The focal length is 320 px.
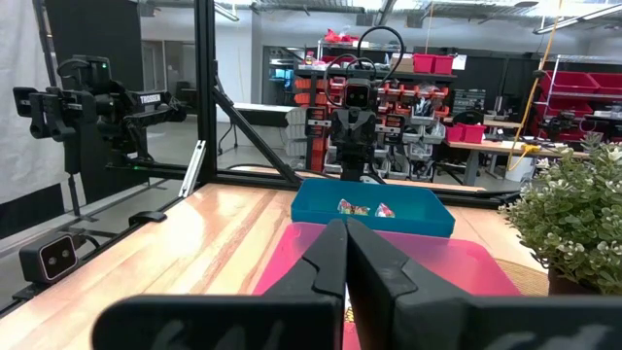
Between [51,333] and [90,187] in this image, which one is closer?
[51,333]

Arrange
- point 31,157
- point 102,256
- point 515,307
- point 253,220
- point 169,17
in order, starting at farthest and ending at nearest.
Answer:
point 169,17, point 31,157, point 253,220, point 102,256, point 515,307

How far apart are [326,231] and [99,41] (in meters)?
2.875

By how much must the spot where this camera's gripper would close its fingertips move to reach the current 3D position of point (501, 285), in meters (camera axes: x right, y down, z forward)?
(0.185, 0.094, 0.214)

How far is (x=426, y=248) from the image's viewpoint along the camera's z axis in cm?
40.6

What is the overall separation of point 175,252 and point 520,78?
174.24 inches

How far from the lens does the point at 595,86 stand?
3.030m

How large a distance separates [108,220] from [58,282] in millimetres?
2268

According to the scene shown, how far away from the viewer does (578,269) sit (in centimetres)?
27.1

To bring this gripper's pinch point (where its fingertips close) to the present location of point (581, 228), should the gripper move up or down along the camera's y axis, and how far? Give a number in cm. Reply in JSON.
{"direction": "down", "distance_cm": 2.7}

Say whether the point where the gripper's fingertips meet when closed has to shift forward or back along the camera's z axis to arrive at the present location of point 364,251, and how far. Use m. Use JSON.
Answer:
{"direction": "back", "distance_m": 0.030}

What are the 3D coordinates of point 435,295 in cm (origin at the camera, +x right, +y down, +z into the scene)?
(2.3, 2.2, 5.7)

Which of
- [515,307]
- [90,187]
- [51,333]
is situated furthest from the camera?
[90,187]

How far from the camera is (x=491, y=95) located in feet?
12.405

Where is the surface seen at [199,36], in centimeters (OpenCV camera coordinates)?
(-25.2, -31.2, 69.7)

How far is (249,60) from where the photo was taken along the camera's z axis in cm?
440.1

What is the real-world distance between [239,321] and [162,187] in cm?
323.1

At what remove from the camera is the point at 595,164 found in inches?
11.02

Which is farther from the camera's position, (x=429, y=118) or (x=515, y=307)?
(x=429, y=118)

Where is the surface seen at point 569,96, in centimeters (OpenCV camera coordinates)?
(254.7, -78.9, 309.0)

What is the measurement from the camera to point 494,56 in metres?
3.764

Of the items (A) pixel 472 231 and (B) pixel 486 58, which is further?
(B) pixel 486 58

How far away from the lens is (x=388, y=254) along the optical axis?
77mm

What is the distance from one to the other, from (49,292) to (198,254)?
0.172m

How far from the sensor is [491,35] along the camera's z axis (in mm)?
3979

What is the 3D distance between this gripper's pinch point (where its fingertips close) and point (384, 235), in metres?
0.329

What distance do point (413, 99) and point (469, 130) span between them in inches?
18.02
